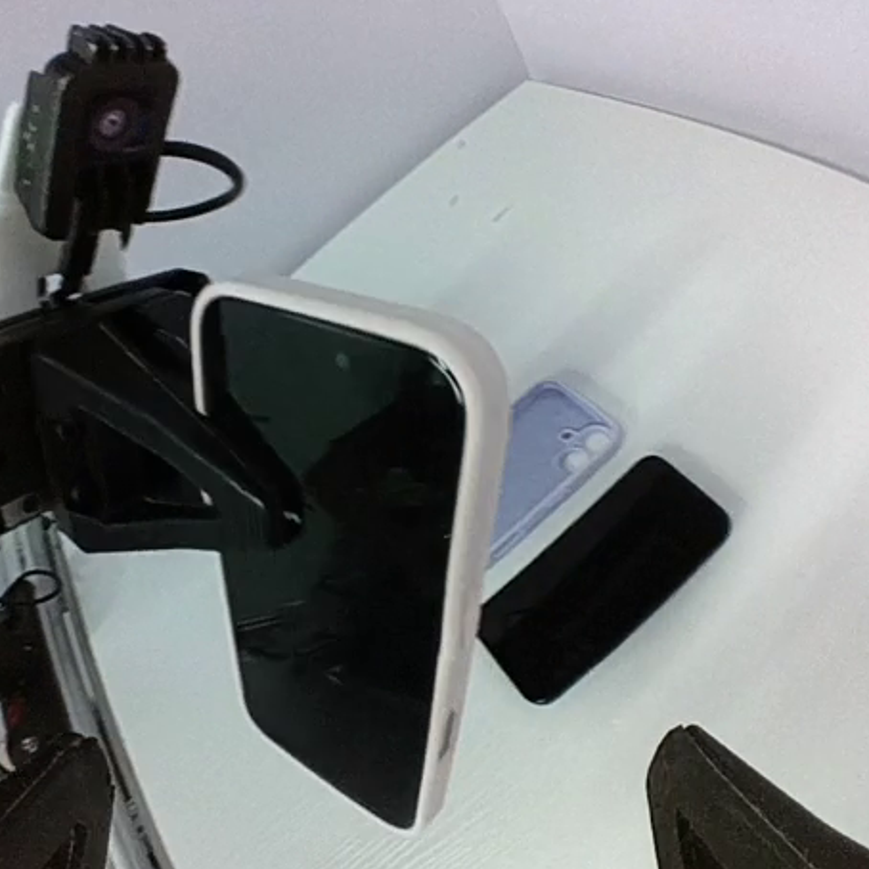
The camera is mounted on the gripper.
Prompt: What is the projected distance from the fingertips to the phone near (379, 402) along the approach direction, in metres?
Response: 0.048 m

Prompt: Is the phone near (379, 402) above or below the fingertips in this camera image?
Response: above

